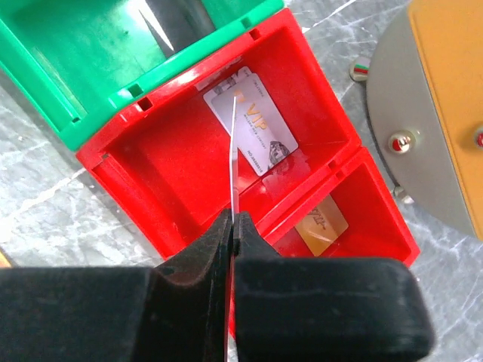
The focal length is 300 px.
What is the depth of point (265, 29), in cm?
20.4
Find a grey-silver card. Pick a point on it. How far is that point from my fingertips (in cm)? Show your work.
Where the fingertips would meet: pixel (241, 212), depth ~ 14.9 cm
Grey-silver card: pixel (253, 133), depth ~ 28.4 cm
Ahead = object depth - fingertip depth = 28.4 - 14.9 = 13.5 cm
Right of the fingertips ~ 1.0 cm
Down from the fingertips ~ -6.1 cm
Distance = sqrt(ahead**2 + right**2 + down**2) = sqrt(13.5**2 + 1.0**2 + (-6.1)**2) = 14.8 cm
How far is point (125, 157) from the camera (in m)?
0.24
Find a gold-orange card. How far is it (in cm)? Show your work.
Location: (321, 225)
Opposite edges: (306, 242), (339, 210)
Span in the image = sqrt((339 - 306)**2 + (242 - 210)**2) = 46 px
Real span ~ 5.1 cm
Distance from the camera = focal length * real span / span in the image = 300 * 5.1 / 46 = 33.3 cm
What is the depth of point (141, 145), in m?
0.25
